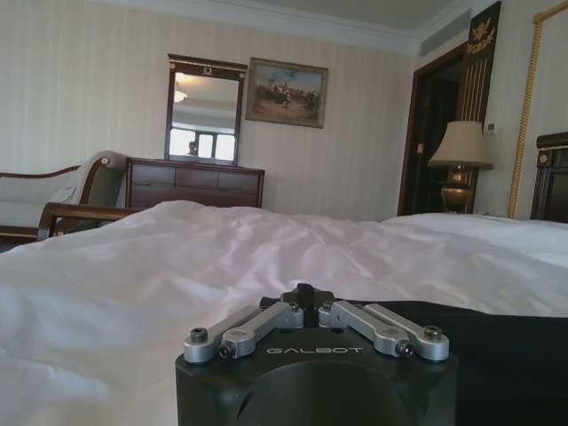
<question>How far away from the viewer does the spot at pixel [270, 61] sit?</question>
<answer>3.48 m</answer>
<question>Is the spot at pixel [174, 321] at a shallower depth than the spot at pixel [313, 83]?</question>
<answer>yes</answer>
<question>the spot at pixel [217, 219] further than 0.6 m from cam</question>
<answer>yes</answer>
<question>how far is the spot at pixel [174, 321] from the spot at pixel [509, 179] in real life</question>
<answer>2.67 m</answer>
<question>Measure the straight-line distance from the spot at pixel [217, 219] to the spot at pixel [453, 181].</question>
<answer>2.07 m</answer>
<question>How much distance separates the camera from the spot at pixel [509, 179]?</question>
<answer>2.39 m</answer>
